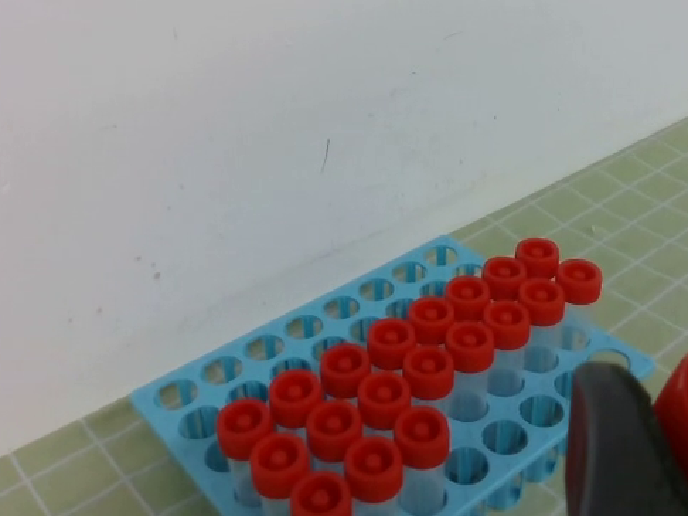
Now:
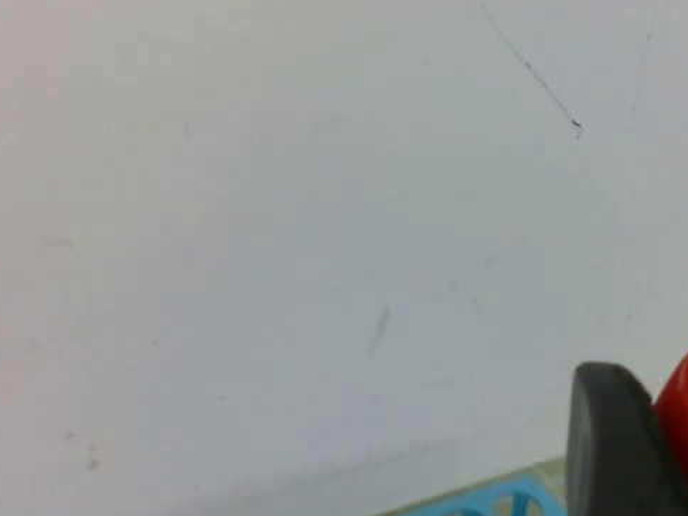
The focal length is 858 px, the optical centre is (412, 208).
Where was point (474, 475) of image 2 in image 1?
[407, 247]
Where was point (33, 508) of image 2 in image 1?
[119, 313]
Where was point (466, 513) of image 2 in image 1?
[407, 264]
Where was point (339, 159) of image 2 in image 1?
[278, 39]
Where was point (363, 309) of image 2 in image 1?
[312, 142]
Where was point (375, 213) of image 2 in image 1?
[309, 72]
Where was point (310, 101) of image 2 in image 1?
[253, 1]
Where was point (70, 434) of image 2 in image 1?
[135, 259]
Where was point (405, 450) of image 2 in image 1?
[357, 236]
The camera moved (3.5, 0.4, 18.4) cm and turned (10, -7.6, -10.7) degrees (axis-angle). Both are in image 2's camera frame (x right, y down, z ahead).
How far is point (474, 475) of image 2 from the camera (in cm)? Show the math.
Same point in image 1: (407, 247)
Lens distortion: small
Corrected for the turn = (407, 247) rotated by (-10, 7.6, 10.7) degrees = (501, 409)
Shift in y = 409 - 475 = -66 px
Pixels from centre = 409 - 208 = 201 px
Depth = (focal length * move down - pixels from centre * move ahead) / shift = (858 * 0.4 - 201 * 18.4) / (-66) = (343.2 - 3698.4) / (-66) = -3355.2 / (-66) = 50.8 cm
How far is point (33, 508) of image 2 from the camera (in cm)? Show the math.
Same point in image 1: (119, 313)
Lens distortion: small
Corrected for the turn = (119, 313) rotated by (-10, 7.6, 10.7) degrees = (206, 416)
Shift in x = 206 - 33 = 173 px
Pixels from centre = 206 - 412 = -206 px
Depth = (focal length * move right - pixels from centre * move ahead) / shift = (858 * 3.5 - (-206) * 18.4) / 173 = (3003 - (-3790.4)) / 173 = 6793.4 / 173 = 39.3 cm
